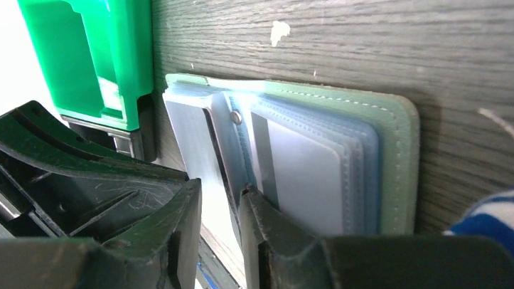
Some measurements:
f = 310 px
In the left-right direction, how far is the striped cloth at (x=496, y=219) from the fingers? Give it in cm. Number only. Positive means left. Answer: -4.9
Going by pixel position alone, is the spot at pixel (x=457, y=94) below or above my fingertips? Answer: above
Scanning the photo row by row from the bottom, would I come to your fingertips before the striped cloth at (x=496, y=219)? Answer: no
